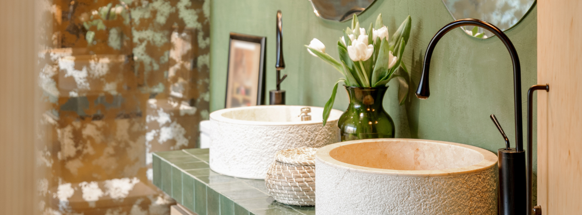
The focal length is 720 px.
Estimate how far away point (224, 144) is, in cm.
225.8
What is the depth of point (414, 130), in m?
2.109
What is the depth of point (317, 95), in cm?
265.1
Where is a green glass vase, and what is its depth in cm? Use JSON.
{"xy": [365, 115], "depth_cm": 202.3}
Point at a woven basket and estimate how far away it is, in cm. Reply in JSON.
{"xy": [292, 176], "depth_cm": 192.0}
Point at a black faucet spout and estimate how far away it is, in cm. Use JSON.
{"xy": [514, 57], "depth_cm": 158.4}
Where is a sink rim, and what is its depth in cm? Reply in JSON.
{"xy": [455, 171], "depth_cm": 155.0}
